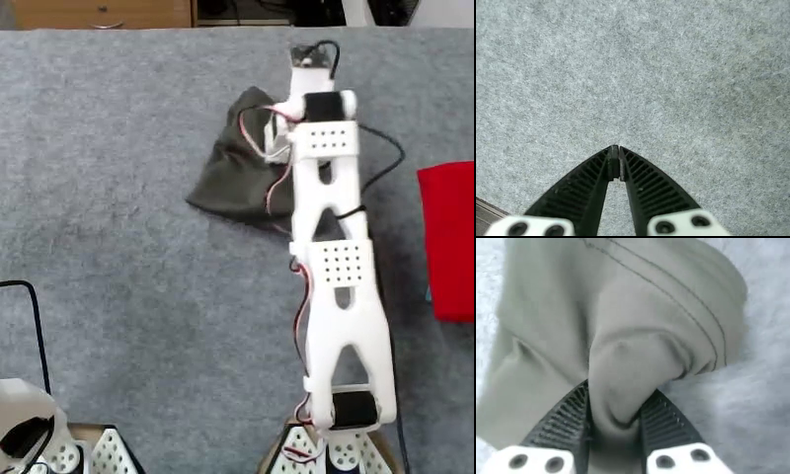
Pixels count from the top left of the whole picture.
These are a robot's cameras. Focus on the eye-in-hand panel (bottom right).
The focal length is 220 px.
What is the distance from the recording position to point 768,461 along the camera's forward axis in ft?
0.534

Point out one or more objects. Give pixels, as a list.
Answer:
- olive shirt (623, 311)

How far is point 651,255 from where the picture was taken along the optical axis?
144 millimetres

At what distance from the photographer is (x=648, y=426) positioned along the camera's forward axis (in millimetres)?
108

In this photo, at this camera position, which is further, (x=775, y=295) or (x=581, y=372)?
(x=581, y=372)

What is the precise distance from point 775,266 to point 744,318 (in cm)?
3.4

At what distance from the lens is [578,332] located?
16.8 centimetres

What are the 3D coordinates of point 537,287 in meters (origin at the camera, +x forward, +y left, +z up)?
(0.162, 0.067, 0.047)

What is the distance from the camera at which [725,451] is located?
0.535 feet

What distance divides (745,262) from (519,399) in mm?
190

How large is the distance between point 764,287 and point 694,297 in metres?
0.043

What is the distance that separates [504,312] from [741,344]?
0.169 meters

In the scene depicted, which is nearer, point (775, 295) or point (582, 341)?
point (775, 295)

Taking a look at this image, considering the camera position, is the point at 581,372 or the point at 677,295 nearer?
the point at 677,295

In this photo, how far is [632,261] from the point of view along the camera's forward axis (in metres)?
0.147

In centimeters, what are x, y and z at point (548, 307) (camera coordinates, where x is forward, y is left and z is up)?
(16.5, 6.1, 3.4)

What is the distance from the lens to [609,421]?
0.125 meters

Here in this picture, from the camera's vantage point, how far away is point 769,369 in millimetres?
149
